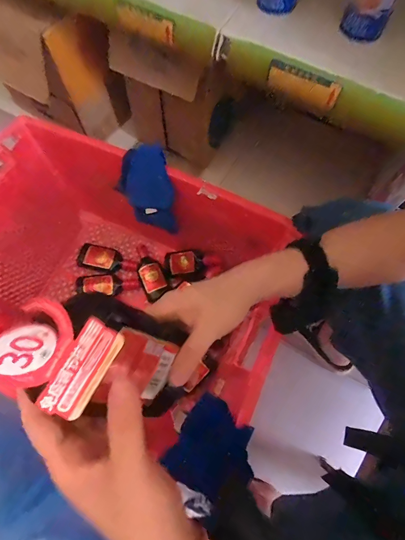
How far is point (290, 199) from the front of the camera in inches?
26.69

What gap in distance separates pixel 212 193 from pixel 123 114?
0.389 metres

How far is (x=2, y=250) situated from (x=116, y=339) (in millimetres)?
649

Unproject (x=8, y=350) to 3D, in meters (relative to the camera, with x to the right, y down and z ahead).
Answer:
(-0.099, 0.041, 0.161)

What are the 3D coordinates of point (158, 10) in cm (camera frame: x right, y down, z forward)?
(-5.7, -33.8, 40.9)

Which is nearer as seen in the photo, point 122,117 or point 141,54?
point 141,54

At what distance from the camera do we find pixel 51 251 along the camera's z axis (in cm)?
81.4

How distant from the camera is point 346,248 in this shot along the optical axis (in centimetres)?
35.0

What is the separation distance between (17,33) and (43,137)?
0.600ft

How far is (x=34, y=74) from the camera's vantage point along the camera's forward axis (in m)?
0.605

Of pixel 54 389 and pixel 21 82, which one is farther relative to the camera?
pixel 21 82

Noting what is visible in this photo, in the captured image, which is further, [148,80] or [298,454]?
[298,454]

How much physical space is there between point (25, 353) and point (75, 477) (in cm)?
8.8

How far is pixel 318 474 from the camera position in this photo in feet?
2.352

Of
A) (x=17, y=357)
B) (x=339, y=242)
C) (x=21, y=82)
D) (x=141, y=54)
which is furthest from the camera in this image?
(x=21, y=82)

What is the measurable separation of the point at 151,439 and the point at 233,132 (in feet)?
1.745

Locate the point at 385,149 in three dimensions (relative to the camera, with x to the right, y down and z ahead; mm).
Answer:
(250, -165, 429)

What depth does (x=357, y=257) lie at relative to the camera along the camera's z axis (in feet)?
1.142

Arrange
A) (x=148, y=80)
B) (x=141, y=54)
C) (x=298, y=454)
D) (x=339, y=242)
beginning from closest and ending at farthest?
(x=339, y=242), (x=141, y=54), (x=148, y=80), (x=298, y=454)

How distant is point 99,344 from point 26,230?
26.71 inches

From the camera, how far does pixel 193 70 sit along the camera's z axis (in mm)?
474

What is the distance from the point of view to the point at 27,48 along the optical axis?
0.577 metres

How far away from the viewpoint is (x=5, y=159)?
0.633 m
